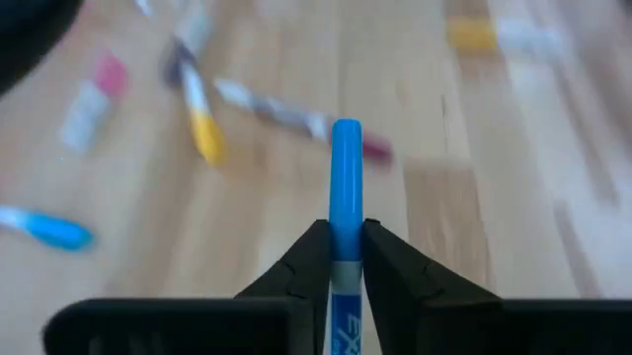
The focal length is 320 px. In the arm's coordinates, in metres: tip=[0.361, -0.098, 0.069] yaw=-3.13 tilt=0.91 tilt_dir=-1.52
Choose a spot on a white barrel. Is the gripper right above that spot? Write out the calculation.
White barrel: pixel (345, 266)
Where the gripper would land: (347, 236)
Gap right in the image ~ -0.001 m
Gap up in the image ~ -0.012 m
Image right, in the arm's axes = (cos(yaw), sin(yaw)) = (cos(-3.13), sin(-3.13)) = (-1.000, -0.012)
Image up, in the arm's axes = (-sin(yaw), cos(yaw)) = (0.012, -1.000)
Move = gap right * image right + gap up * image up = -0.001 * (-1.000, -0.012) + (-0.012) * (0.012, -1.000) = (0.001, 0.012) m
Goal = tip + move = (0.361, -0.098) + (0.001, 0.012) = (0.362, -0.086) m
Distance to move = sqrt(0.001**2 + 0.012**2) = 0.012 m
Lined up (within 0.02 m)? 0.012 < 0.02, so yes
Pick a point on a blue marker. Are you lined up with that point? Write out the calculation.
Blue marker: pixel (345, 169)
Where the gripper would land: (347, 236)
Gap right in the image ~ 0.000 m
Gap up in the image ~ 0.017 m
Image right, in the arm's axes = (cos(yaw), sin(yaw)) = (cos(-3.13), sin(-3.13)) = (-1.000, -0.012)
Image up, in the arm's axes = (-sin(yaw), cos(yaw)) = (0.012, -1.000)
Move = gap right * image right + gap up * image up = 0.000 * (-1.000, -0.012) + 0.017 * (0.012, -1.000) = (0.000, -0.017) m
Goal = tip + move = (0.361, -0.098) + (0.000, -0.017) = (0.361, -0.115) m
Distance to move = sqrt(0.000**2 + (-0.017)**2) = 0.017 m
Lined up (within 0.02 m)? 0.017 < 0.02, so yes
